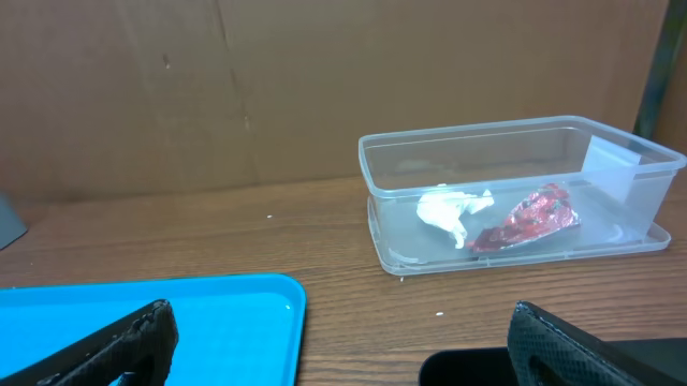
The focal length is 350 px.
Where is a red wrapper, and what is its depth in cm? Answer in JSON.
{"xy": [531, 218], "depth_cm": 35.4}
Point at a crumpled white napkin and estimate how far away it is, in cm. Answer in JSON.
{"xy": [451, 209], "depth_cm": 34.3}
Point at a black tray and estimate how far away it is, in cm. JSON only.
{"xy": [462, 368], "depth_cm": 24.5}
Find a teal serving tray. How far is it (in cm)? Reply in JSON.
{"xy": [231, 328], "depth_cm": 33.5}
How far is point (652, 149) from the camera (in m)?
0.366
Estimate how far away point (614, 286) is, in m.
0.336
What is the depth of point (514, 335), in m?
0.091
